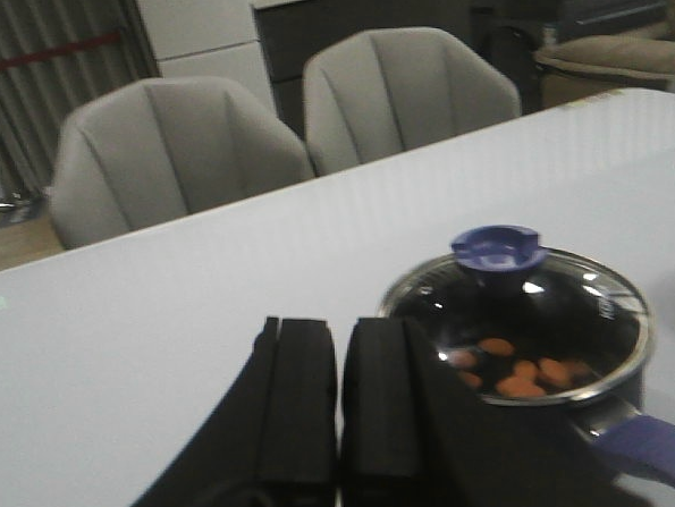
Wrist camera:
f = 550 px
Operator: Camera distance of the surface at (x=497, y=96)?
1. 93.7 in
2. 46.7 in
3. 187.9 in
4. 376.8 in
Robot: 2. 46.7 in
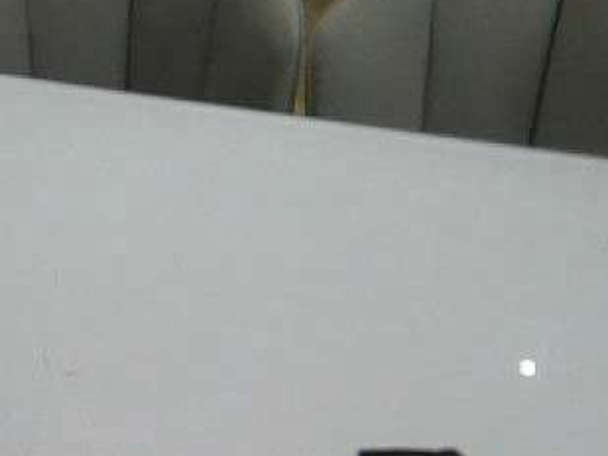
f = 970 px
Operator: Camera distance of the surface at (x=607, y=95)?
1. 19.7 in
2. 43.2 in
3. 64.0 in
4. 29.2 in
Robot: 2. 43.2 in
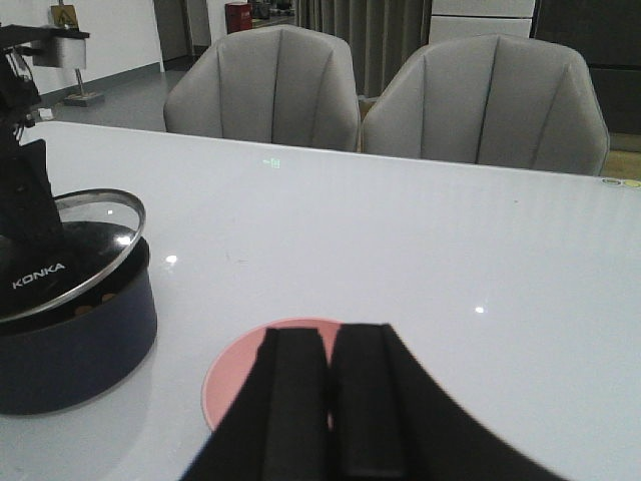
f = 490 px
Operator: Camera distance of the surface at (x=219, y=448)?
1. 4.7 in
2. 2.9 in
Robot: 2. 2.9 in
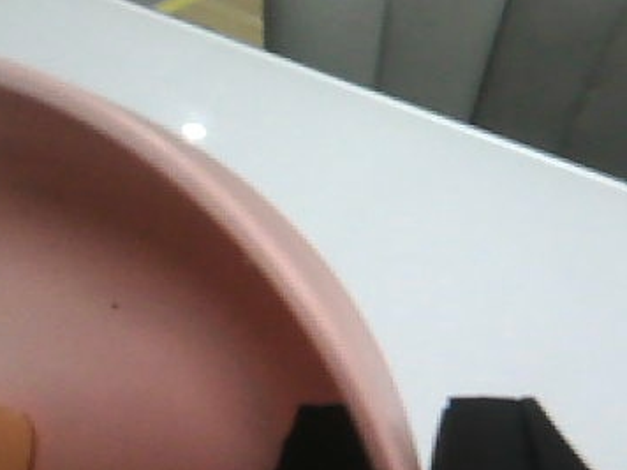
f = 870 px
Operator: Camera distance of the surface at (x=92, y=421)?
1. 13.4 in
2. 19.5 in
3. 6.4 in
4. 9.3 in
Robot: 3. 6.4 in
